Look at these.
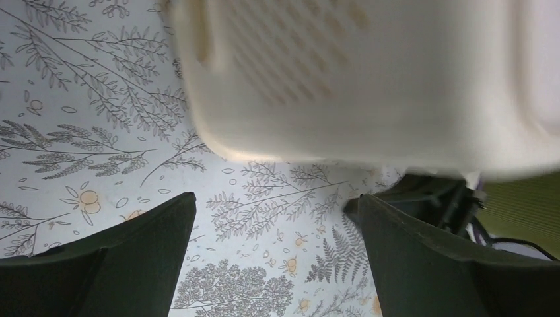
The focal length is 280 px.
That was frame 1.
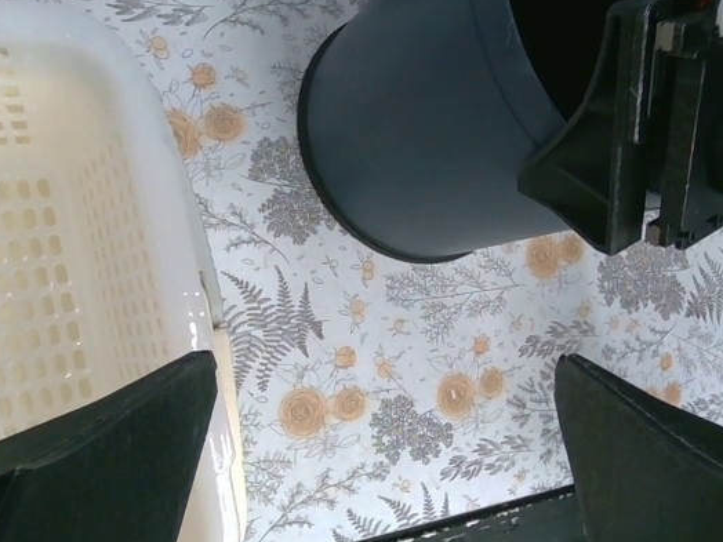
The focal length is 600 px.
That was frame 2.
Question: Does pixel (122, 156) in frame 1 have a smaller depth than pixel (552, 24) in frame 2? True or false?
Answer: true

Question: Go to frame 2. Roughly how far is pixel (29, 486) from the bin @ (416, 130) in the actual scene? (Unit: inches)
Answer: roughly 13 in

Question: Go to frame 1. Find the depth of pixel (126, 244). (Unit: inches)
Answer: roughly 3 in

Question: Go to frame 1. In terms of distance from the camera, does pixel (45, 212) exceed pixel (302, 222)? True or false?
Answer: false

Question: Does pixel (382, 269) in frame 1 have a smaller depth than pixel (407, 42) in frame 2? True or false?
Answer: true

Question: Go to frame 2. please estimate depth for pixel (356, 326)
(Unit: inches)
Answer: roughly 20 in

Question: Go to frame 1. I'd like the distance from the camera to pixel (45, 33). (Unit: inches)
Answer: roughly 7 in

